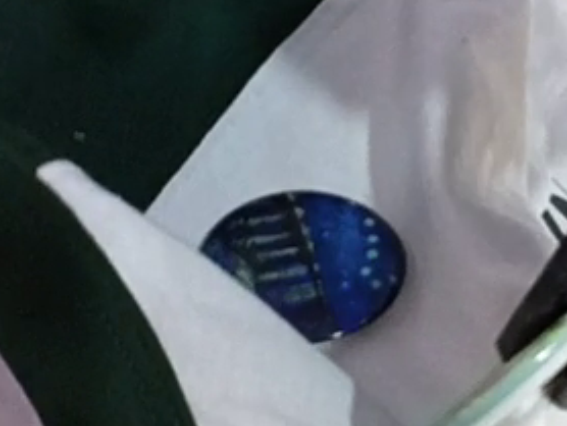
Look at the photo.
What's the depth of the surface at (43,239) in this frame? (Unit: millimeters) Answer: 106 millimetres
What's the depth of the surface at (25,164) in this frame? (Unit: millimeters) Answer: 106 millimetres
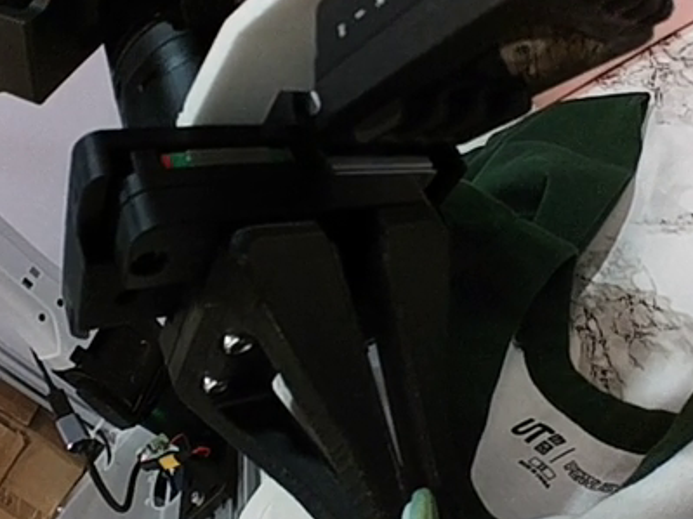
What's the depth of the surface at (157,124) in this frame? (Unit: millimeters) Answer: 148 millimetres
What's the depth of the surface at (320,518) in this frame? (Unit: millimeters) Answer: 126 millimetres
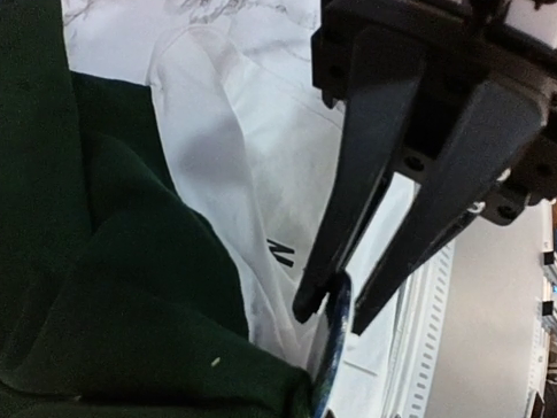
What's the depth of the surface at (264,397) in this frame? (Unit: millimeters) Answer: 70 millimetres
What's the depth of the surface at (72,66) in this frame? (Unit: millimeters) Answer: 206 millimetres
